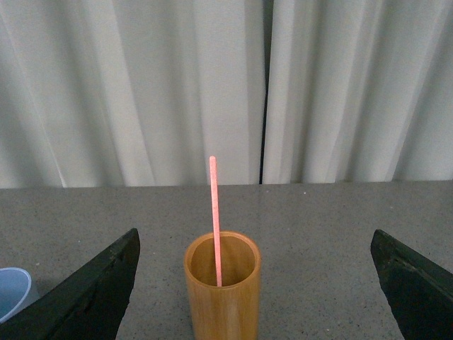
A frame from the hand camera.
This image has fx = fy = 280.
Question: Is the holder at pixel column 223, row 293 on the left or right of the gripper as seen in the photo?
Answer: left

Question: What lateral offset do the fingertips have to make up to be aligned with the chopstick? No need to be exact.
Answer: 23 mm to the left

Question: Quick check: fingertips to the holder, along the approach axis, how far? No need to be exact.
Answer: 94 mm

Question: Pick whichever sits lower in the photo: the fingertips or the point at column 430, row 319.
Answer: the point at column 430, row 319

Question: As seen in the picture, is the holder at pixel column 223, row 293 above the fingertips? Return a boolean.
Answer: false

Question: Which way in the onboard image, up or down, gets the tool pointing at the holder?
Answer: down

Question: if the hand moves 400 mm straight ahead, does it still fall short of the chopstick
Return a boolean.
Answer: false

